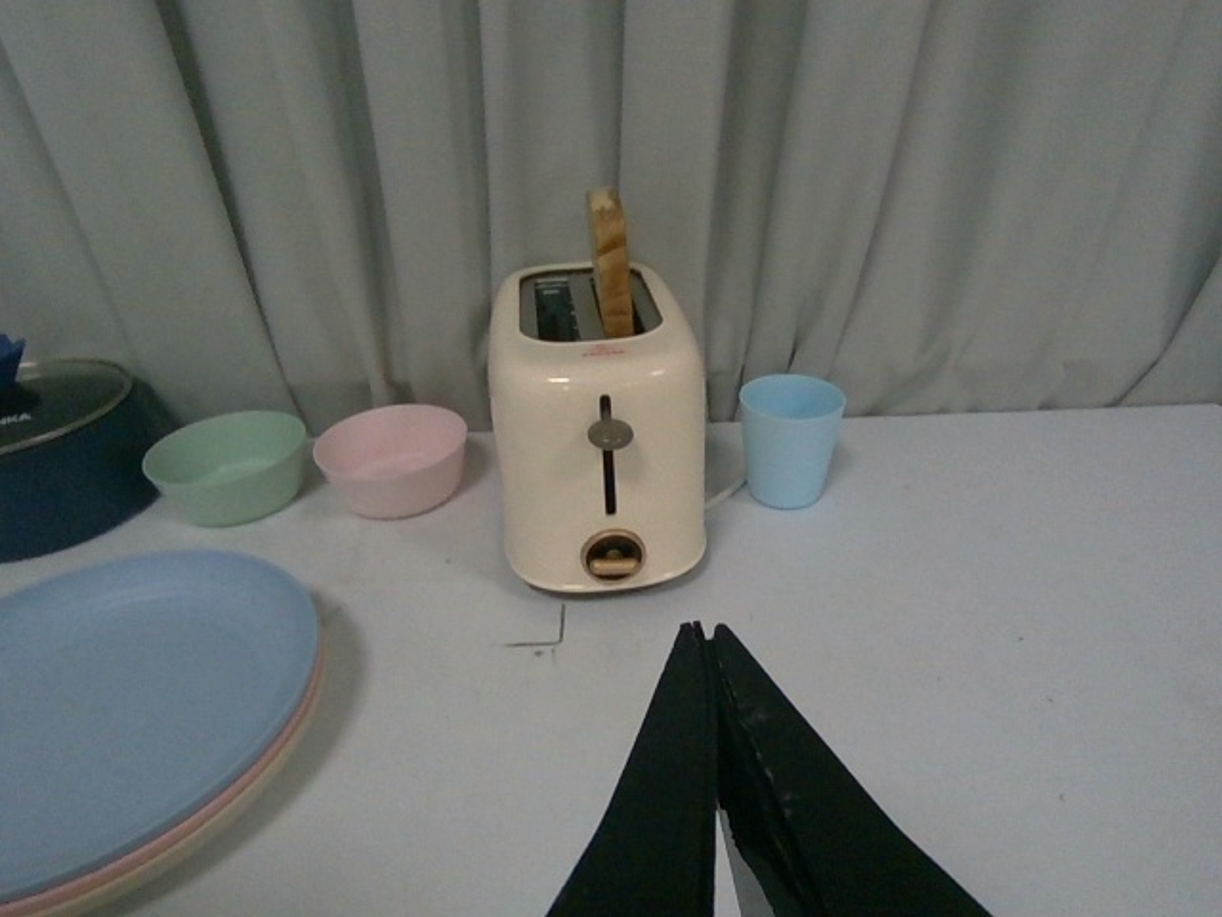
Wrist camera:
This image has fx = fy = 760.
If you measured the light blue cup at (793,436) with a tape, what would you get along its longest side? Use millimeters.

104 mm

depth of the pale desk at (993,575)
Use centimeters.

51.2 cm

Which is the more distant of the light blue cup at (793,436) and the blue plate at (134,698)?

the light blue cup

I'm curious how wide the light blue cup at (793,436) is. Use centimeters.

6.7 cm

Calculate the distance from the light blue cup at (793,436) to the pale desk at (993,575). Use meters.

0.163 m

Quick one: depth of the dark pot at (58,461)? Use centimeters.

53.3 cm

